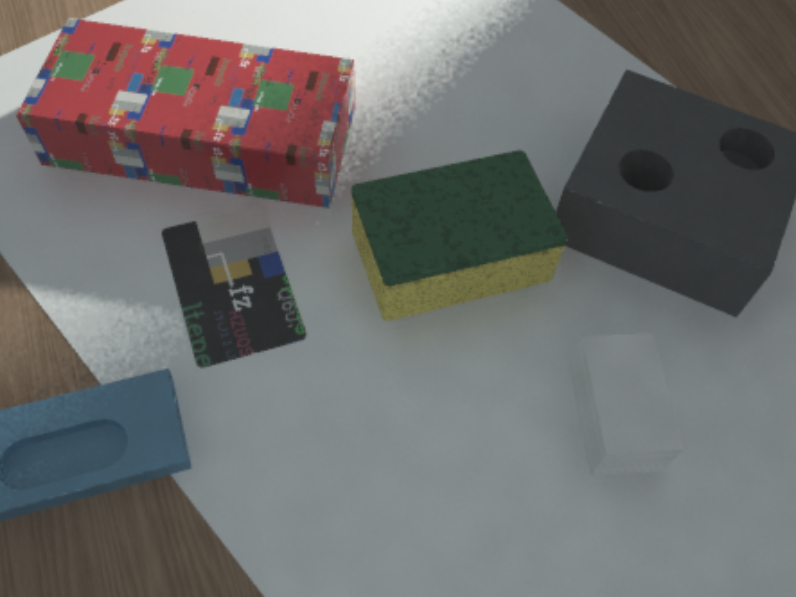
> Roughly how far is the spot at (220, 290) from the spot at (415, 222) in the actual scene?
Approximately 104 mm.
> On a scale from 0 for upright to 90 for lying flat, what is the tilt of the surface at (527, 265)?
Approximately 1°.
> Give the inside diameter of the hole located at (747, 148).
Approximately 29 mm.
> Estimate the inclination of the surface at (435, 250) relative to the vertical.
Approximately 90°.
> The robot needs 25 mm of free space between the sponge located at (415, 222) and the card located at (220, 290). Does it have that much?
Yes.
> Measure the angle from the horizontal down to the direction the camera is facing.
Approximately 57°.
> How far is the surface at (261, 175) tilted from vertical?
Approximately 0°.
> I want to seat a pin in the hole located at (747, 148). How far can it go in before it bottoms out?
Approximately 16 mm.
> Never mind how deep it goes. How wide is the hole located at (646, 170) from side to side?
Approximately 28 mm.
